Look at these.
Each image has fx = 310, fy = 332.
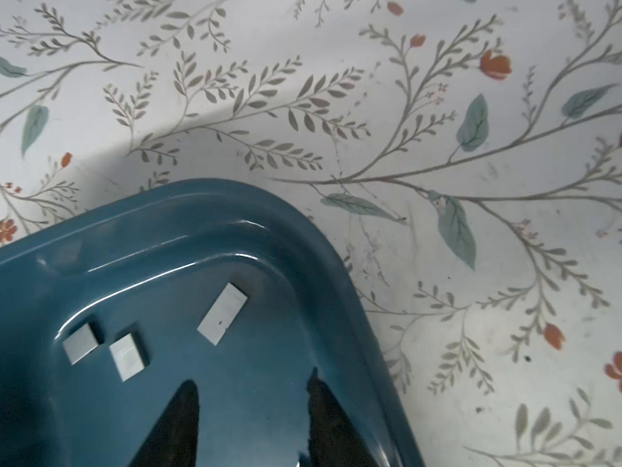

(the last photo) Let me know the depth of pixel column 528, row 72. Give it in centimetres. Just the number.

18.8

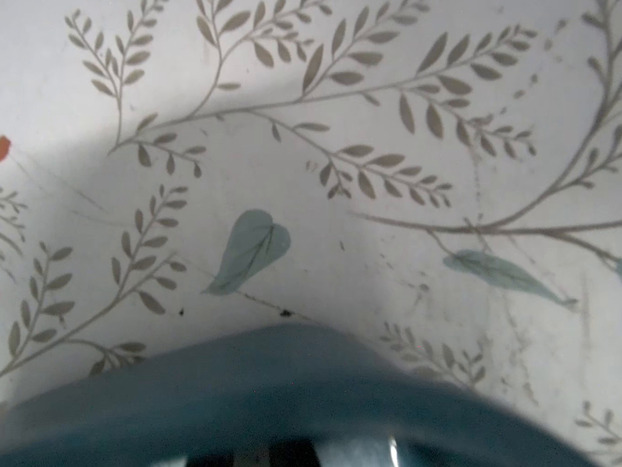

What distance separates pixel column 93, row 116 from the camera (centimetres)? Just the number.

8.9

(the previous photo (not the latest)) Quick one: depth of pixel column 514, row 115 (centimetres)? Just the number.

18.3

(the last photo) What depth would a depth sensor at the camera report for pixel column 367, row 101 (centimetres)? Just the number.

10.4

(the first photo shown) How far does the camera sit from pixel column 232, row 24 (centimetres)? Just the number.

17.8

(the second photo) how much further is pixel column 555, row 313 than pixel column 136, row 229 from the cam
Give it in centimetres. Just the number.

2.2

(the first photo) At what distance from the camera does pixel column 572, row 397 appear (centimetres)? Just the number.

16.4

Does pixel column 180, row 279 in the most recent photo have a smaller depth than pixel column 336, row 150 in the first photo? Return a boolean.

true

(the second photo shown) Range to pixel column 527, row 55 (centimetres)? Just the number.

11.3

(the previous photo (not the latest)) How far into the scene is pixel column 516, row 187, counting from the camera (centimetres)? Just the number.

17.7

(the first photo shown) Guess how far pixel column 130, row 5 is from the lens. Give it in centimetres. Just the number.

17.4

